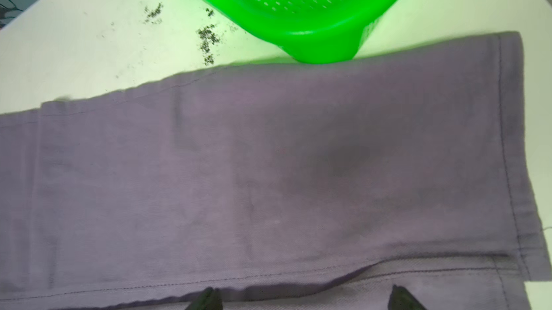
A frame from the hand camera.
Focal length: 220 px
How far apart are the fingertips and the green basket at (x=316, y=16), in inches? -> Around 5.1 in to the green basket at (x=316, y=16).
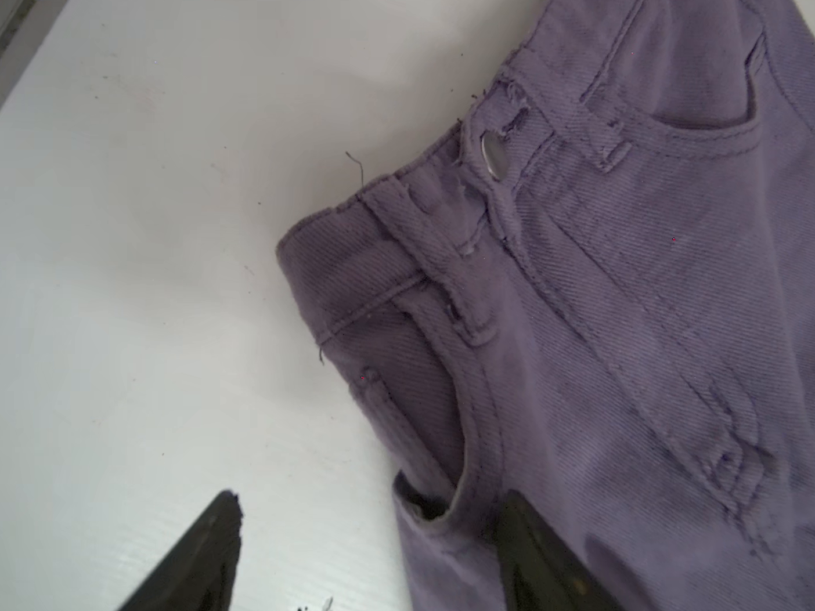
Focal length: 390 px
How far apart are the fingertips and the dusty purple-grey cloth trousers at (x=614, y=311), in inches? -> Around 4.4 in to the dusty purple-grey cloth trousers at (x=614, y=311).
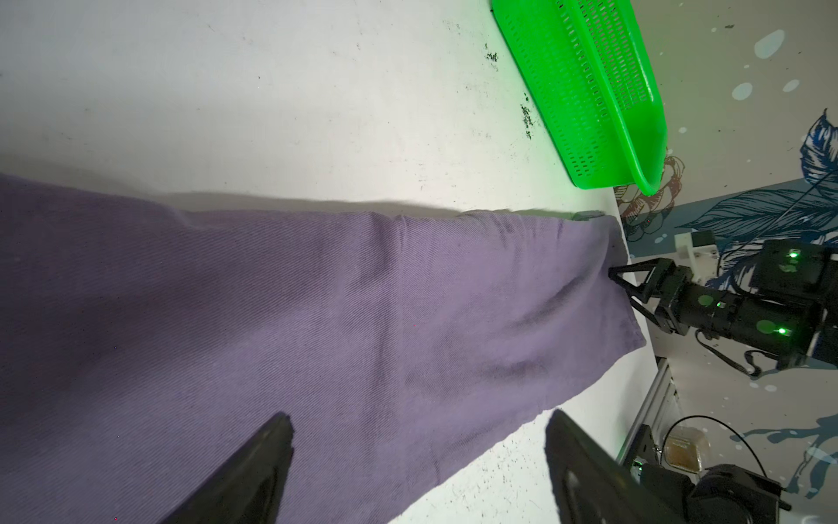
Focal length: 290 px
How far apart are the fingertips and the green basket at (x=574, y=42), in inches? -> Around 17.0 in to the green basket at (x=574, y=42).
